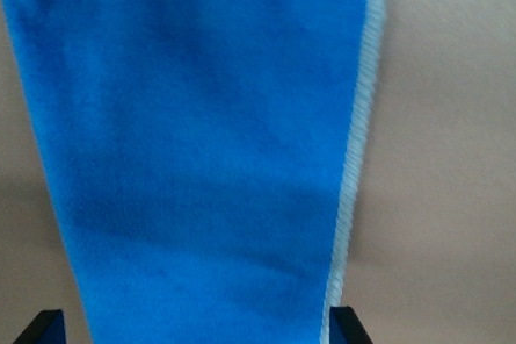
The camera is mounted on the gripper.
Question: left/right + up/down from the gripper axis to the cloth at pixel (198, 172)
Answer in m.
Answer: 0.001 left; 0.049 up

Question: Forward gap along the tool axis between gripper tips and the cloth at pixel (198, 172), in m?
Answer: 0.022

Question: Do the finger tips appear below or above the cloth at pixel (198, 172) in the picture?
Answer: below

